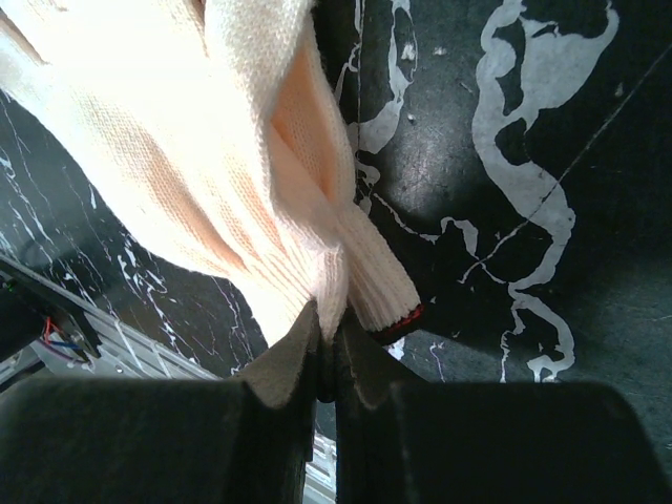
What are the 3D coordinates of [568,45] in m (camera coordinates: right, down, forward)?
(0.043, -0.039, 0.075)

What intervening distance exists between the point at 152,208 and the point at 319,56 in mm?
77

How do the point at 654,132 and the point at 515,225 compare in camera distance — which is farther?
the point at 515,225

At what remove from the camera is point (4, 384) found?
69.2cm

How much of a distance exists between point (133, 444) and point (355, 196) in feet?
0.329

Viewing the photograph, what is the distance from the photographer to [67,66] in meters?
0.140

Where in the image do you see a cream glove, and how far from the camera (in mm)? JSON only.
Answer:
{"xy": [242, 179], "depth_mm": 122}

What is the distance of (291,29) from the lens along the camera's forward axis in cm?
9.3

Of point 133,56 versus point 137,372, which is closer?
point 133,56

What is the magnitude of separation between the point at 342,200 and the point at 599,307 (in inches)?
2.76

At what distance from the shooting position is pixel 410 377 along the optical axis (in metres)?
0.082

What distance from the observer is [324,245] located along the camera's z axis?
111 mm

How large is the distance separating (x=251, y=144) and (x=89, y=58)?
0.076 meters

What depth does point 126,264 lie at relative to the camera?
25.5cm

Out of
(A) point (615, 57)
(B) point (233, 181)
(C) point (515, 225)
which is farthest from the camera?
(B) point (233, 181)

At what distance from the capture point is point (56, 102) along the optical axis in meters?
0.146

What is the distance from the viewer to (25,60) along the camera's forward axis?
14.9 cm

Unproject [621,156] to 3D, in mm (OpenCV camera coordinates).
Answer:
(56, -20, 81)
